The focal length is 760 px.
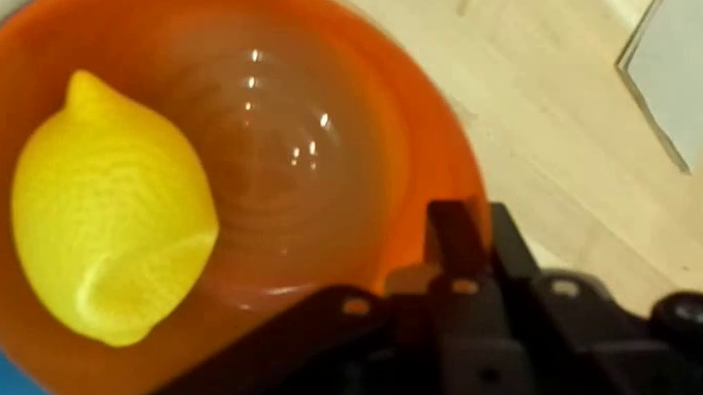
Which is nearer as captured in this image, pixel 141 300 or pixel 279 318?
pixel 279 318

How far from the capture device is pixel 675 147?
370 mm

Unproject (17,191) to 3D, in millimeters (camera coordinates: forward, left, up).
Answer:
(161, 72, 1)

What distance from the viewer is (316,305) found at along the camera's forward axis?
11.9 cm

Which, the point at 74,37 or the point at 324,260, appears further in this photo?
the point at 324,260

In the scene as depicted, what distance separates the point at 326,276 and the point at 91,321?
0.061m

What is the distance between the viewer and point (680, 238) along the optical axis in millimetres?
393

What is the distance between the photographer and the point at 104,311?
160 mm

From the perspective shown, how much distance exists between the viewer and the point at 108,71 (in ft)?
0.550

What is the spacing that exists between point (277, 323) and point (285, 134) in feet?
0.259

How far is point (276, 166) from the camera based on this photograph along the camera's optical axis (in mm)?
188

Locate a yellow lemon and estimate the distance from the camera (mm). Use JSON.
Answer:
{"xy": [115, 212], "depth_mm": 158}

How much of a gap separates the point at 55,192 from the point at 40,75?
0.99 inches

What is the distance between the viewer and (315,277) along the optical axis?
0.197m

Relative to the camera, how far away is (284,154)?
18.7 centimetres

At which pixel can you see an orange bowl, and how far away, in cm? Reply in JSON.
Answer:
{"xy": [264, 23], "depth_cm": 16.9}

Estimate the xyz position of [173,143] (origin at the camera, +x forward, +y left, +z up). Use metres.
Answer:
(0.166, 0.039, 0.012)
